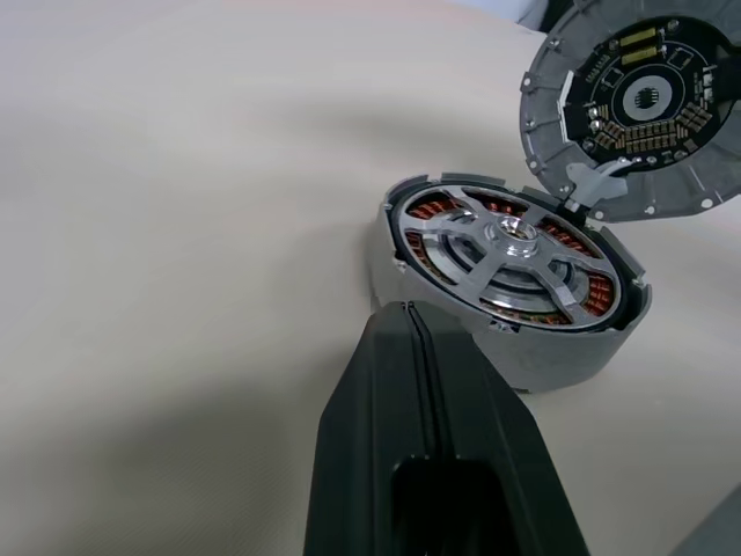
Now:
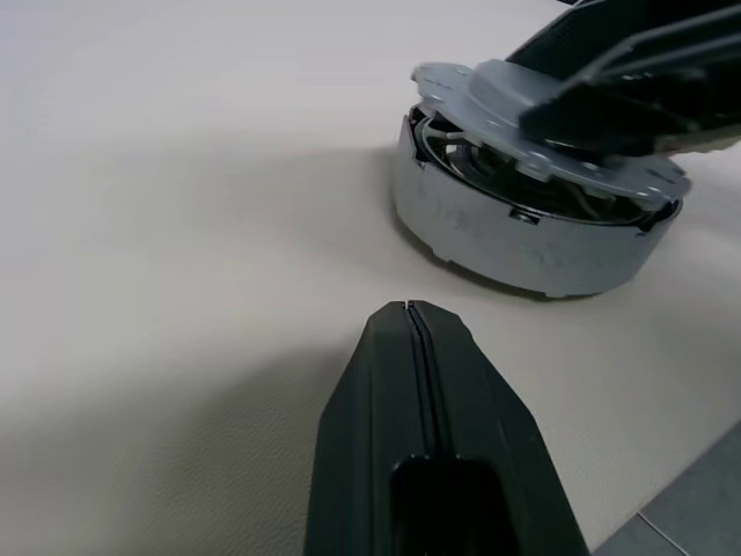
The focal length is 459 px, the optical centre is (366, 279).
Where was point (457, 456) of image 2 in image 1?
on the gripper
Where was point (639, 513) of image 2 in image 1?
out of view
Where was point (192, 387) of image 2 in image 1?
[172, 475]
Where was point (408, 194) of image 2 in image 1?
[388, 271]
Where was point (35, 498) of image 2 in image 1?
out of view
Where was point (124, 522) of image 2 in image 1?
out of view
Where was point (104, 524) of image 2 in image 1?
out of view
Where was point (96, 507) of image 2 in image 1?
out of view
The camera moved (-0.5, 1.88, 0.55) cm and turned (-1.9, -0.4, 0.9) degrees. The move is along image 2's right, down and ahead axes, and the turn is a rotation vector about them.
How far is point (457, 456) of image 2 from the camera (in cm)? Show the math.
Match in image 1: it moves with the camera, so can't triangulate
Estimated depth ~ 5.6 cm
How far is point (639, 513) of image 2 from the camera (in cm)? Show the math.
Match in image 1: out of view, so can't triangulate
Estimated depth ~ 10.1 cm
